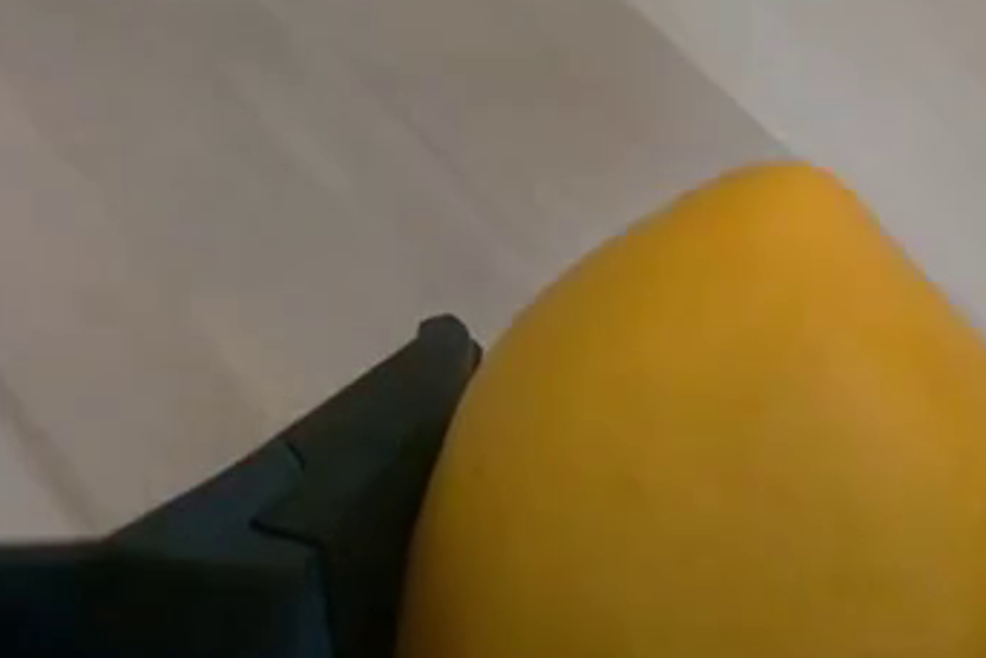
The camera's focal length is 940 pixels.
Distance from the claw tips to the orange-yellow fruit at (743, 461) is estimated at 1.8 inches.
